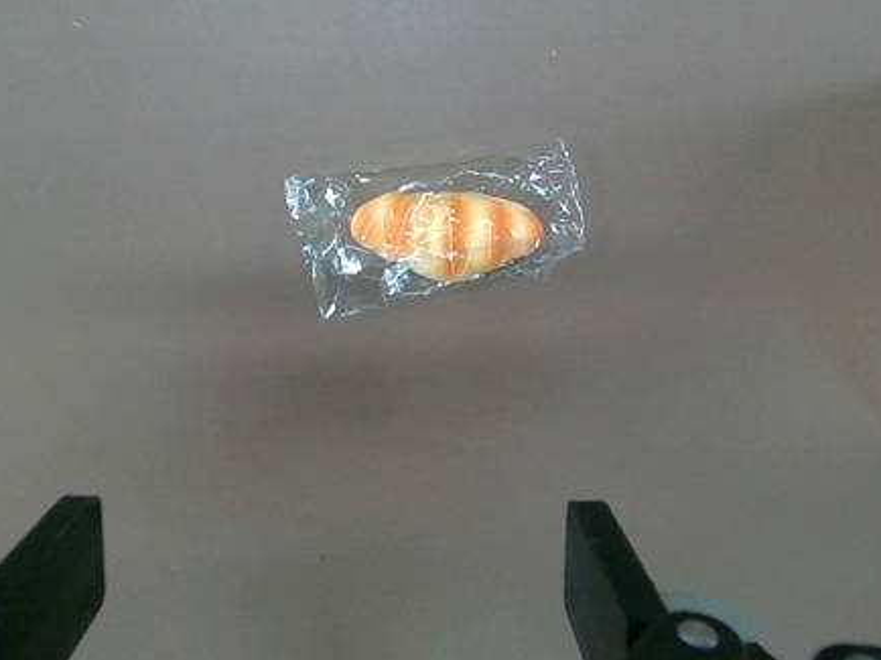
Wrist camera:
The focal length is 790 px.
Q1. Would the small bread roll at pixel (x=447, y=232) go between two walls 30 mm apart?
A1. no

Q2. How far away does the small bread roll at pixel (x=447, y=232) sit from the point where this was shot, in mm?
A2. 507 mm or so.

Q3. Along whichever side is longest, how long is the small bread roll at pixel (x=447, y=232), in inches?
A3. 4.9 in or so.

